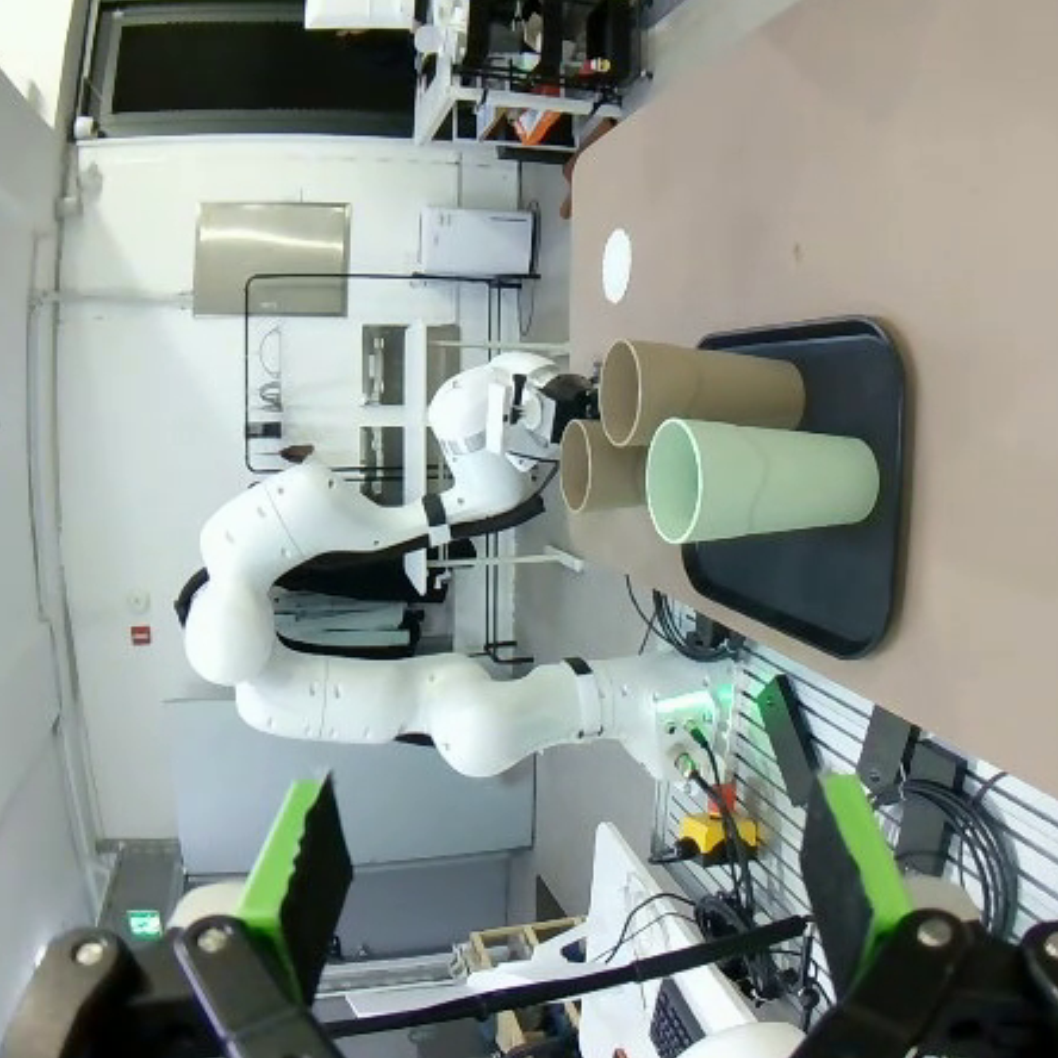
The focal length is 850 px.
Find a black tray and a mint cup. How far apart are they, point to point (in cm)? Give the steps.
Black tray: pixel (820, 584), depth ≈ 68.0 cm
Mint cup: pixel (720, 480), depth ≈ 54.9 cm
Gap across the image ≈ 14.0 cm
Depth gap = 68.0 − 54.9 = 13.1 cm
Distance = √(gap across the image² + depth gap²) = √(14.0² + 13.1²) = 19.2 cm
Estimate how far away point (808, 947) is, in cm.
89.8
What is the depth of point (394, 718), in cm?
107.5
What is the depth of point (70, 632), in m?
4.212
